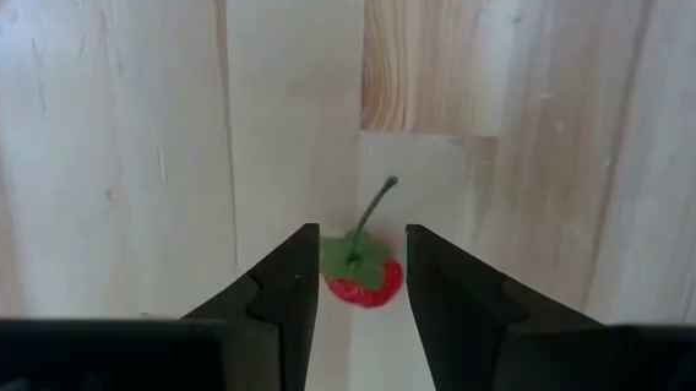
Input: How far apart sideways are the gripper tips and the thin green stem, and in what direction (cm)?
Output: 1.1 centimeters to the right
Input: Hey, is the hand aimed at the strawberry at (362, 270) to within about 4 centimeters? Write 1 for yes and 0 for no.
Output: 1
Input: How far is the strawberry at (362, 270) in front of your fingers, counting only the direction they point (cm)?
Output: approx. 2.1 centimeters
Input: the depth at the thin green stem (cm)?
Output: approx. 13.2 centimeters
Input: Teleop check: in the wrist view, should I jog up or down to line up with the thin green stem, and how far (cm)?
Output: 0.6 centimeters up
